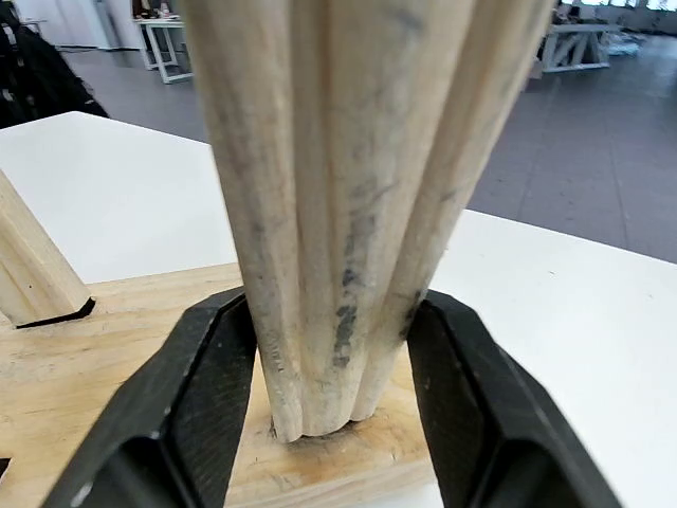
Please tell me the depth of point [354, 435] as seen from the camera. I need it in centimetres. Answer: approximately 11.8 cm
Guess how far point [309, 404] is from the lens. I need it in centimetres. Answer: approximately 9.9 cm
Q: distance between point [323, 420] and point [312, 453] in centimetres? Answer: approximately 1.8 cm
